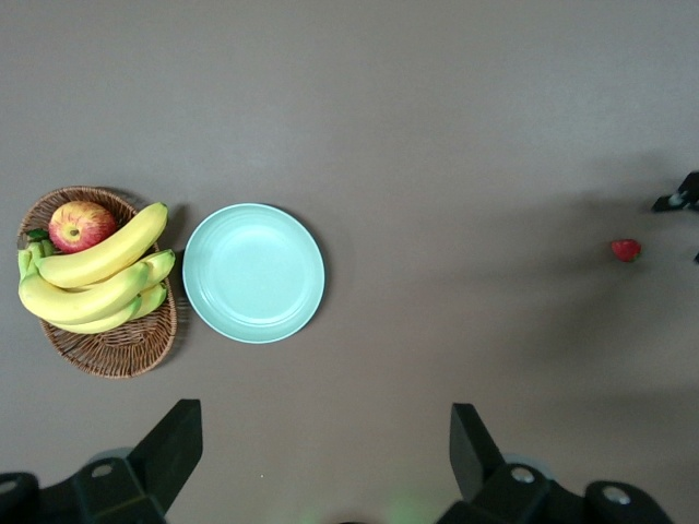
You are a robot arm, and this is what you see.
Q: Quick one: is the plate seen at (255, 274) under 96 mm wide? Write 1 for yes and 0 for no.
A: 0
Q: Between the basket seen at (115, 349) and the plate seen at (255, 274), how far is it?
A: 0.244 m
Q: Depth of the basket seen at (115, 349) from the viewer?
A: 0.628 m
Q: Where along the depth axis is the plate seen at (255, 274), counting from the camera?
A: 0.605 m
